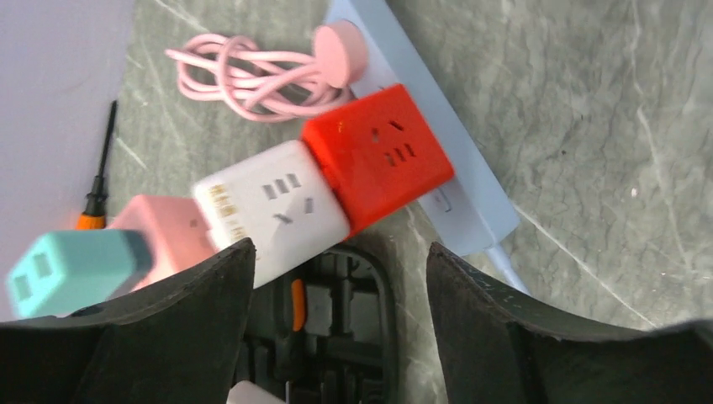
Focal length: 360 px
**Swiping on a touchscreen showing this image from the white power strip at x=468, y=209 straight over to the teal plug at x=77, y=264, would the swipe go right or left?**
left

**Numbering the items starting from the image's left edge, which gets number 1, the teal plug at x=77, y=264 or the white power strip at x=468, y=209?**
the teal plug

